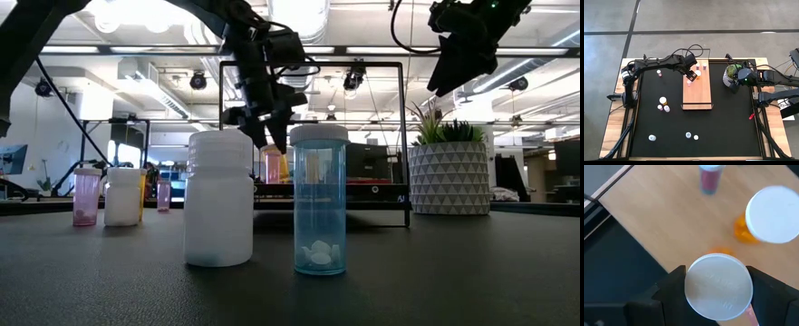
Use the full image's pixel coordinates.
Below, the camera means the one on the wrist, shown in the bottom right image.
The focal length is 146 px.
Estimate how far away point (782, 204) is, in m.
0.11
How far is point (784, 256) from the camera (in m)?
0.18
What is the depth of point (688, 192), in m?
0.18
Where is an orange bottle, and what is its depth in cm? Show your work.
Pixel: (772, 217)
Edges: (769, 186), (769, 242)
Span in the image = 242 - 186 = 56 px
True span ≈ 4.4 cm
Distance from the camera = focal length · true span / span in the image = 146 · 4.4 / 56 = 11.5 cm
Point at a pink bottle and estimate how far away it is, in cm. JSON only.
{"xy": [710, 179], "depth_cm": 14.6}
